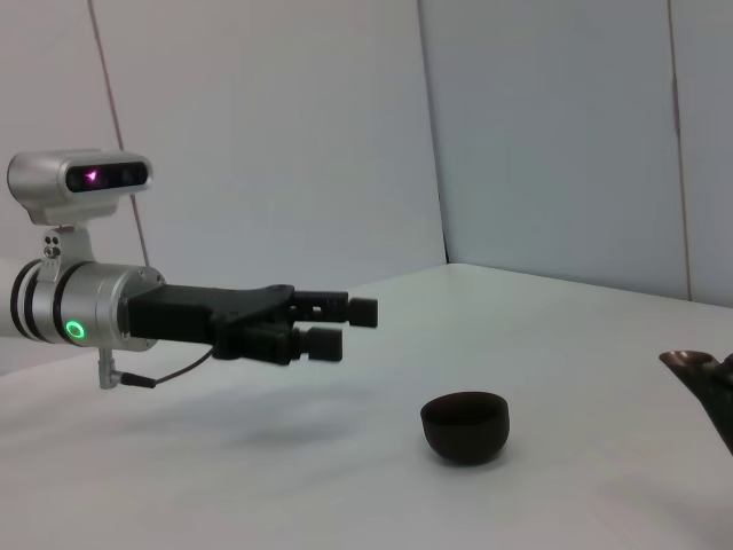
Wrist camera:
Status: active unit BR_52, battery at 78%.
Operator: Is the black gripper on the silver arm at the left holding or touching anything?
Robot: No, its fingers are empty and not touching anything.
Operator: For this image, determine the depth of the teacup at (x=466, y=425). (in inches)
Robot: The teacup at (x=466, y=425) lies at roughly 15.0 in from the camera.
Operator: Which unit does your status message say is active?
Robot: BR_52
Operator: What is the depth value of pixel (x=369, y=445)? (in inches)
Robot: From where the picture was taken, pixel (x=369, y=445) is about 17.3 in away.
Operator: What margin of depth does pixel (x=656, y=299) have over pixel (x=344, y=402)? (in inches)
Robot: From the camera, pixel (x=656, y=299) is more distant than pixel (x=344, y=402) by 5.6 in.
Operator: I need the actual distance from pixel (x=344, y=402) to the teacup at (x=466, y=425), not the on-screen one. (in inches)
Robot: From pixel (x=344, y=402) to the teacup at (x=466, y=425) it is 6.0 in.
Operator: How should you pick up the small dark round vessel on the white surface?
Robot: Grip it gently by the rim, keeping it upright.
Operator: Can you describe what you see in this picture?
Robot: A silver robot arm with a black gripper and a mounted camera reaches over a white surface where a small dark round cup sits, with pale panelled walls behind and part of a dark object at the right edge.
